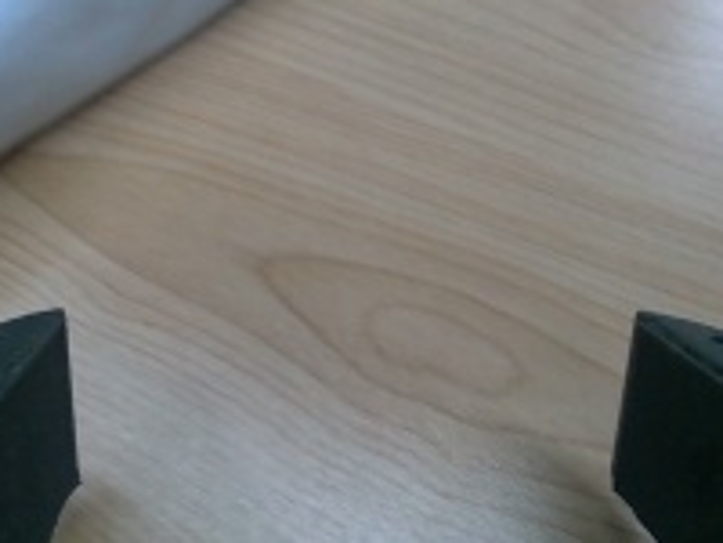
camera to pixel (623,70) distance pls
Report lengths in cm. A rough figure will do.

I'd say 17 cm.

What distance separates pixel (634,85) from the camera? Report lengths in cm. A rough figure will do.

Pixel (634,85) sits about 17 cm away.

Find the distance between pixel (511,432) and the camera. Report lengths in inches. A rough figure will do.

I'd estimate 5 in.

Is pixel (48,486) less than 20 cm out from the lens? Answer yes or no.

yes

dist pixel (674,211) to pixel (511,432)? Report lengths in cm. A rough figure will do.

Around 6 cm.

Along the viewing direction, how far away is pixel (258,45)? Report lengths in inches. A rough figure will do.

7 in or so.

